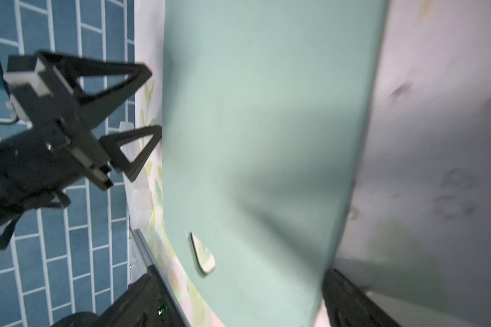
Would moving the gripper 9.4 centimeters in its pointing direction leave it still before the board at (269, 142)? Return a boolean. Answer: false
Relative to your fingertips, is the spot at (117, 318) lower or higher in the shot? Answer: lower
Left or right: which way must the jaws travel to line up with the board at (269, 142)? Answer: right
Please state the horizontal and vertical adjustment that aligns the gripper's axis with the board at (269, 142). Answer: right: 2.1 centimeters, then up: 5.0 centimeters
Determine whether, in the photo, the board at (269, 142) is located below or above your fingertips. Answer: above
